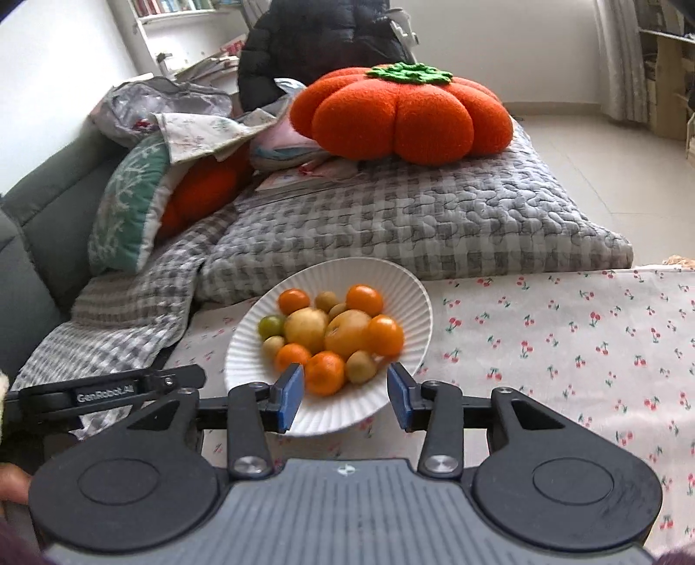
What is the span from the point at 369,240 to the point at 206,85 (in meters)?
1.240

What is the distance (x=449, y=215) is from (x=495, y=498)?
33.9cm

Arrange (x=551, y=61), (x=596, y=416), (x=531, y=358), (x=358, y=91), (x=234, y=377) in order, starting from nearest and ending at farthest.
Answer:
(x=596, y=416)
(x=531, y=358)
(x=234, y=377)
(x=358, y=91)
(x=551, y=61)

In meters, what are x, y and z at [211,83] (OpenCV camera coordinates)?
(-0.568, -0.896, 1.062)

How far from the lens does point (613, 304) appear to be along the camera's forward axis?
0.249 metres

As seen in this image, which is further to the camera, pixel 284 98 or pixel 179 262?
pixel 284 98

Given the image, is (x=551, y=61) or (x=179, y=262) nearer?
(x=179, y=262)

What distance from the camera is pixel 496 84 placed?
164.2 cm

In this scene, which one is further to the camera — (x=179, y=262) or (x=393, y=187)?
(x=179, y=262)

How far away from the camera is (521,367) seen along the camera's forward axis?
0.253 m

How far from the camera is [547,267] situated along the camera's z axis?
30.7cm

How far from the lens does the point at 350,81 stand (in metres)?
0.425

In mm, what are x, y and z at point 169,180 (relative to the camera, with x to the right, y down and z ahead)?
(-334, -218, 519)

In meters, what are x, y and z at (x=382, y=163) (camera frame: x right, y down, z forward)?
(0.060, -0.210, 0.483)

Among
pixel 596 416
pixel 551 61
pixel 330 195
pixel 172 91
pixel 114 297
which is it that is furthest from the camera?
pixel 551 61

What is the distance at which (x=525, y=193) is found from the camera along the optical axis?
0.325m

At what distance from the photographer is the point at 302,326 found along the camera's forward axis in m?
0.316

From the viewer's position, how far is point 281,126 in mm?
586

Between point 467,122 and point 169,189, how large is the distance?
0.526 meters

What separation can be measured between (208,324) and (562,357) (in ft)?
1.480

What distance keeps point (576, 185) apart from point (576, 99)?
118.5 centimetres

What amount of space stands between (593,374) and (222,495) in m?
0.298

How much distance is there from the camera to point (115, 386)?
0.134 meters
